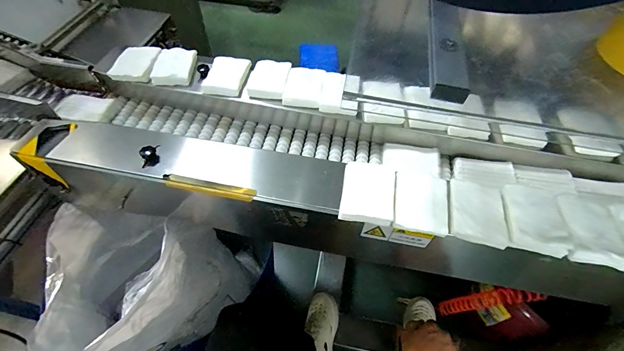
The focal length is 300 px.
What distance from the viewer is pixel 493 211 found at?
1.411ft

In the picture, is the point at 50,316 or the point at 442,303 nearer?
the point at 50,316

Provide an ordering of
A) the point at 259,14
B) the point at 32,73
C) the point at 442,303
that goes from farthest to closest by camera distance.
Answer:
the point at 259,14 → the point at 442,303 → the point at 32,73

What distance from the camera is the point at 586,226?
16.54 inches

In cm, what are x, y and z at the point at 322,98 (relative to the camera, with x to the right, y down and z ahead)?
(1.9, -14.8, 57.1)

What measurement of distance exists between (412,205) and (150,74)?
21.06 inches

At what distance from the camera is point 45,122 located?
1.736 feet

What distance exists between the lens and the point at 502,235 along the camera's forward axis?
1.343 ft

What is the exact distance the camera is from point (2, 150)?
562 mm

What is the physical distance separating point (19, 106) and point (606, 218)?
40.00 inches

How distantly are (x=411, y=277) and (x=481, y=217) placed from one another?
76.0 cm

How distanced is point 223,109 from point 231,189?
240 millimetres

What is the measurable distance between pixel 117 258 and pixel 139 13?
27.64 inches

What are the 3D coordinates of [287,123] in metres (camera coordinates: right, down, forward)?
(-0.052, -0.110, 0.632)

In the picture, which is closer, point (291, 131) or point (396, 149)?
point (396, 149)

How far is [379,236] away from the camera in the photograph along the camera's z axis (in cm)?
46.9

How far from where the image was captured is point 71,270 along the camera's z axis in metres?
0.723

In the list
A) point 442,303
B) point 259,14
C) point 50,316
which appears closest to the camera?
point 50,316

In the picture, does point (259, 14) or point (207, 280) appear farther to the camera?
point (259, 14)

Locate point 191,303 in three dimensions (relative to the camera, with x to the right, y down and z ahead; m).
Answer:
(-0.248, 0.264, 0.617)

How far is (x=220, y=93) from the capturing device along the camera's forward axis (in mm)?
602

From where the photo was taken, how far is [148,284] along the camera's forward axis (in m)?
0.517

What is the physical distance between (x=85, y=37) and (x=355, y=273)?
43.69 inches
